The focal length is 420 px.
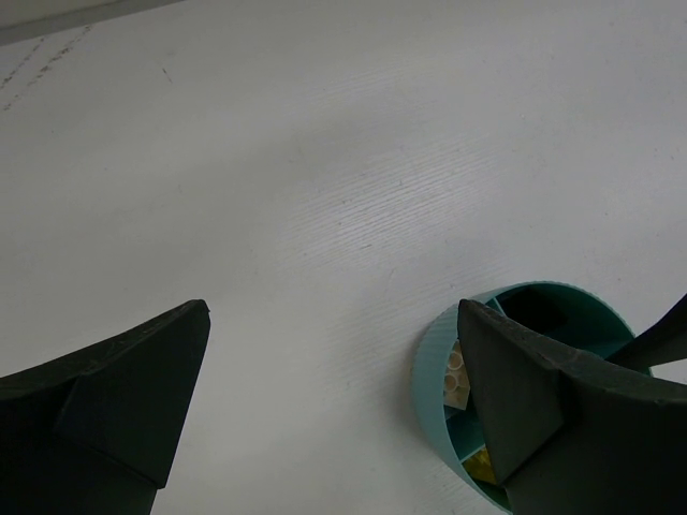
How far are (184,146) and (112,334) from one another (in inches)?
6.39

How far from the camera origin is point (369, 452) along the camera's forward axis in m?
0.331

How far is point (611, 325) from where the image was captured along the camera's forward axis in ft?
0.931

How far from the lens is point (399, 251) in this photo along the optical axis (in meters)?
0.363

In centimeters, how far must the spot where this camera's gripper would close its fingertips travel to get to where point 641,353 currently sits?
17.2

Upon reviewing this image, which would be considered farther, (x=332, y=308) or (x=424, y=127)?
(x=424, y=127)

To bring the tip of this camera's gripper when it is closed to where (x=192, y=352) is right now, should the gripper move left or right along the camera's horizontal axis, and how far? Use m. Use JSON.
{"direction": "left", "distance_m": 0.044}

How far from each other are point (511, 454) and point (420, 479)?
10.30 inches

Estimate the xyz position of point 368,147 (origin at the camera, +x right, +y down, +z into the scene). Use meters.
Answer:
(0.020, -0.104, 0.376)

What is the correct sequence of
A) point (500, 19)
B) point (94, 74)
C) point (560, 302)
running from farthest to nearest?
point (500, 19), point (94, 74), point (560, 302)

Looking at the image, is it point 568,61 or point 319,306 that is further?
point 568,61

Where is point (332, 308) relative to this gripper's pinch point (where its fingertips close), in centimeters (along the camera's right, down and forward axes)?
(-0.6, 2.1, 19.7)

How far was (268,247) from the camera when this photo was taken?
348 millimetres

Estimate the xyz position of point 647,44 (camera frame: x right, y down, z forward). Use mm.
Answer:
(319, -232, 441)

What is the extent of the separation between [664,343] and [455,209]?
0.668 ft

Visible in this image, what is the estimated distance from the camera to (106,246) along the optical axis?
1.083 ft

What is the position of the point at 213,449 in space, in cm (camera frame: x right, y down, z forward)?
(-10.1, 14.0, 31.6)

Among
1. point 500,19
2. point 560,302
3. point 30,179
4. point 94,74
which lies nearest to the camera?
point 560,302

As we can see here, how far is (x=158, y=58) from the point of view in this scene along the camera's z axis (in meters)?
0.363

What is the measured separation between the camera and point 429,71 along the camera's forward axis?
39.8cm

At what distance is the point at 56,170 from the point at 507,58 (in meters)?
0.421

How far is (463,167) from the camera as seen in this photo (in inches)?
15.18

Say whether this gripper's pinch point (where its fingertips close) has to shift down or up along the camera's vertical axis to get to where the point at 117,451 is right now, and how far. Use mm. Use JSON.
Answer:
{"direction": "down", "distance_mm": 26}

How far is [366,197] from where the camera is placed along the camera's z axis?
0.367 meters

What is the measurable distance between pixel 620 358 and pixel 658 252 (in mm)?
238

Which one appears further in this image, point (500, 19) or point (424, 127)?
point (500, 19)

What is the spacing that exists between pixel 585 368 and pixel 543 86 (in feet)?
1.354
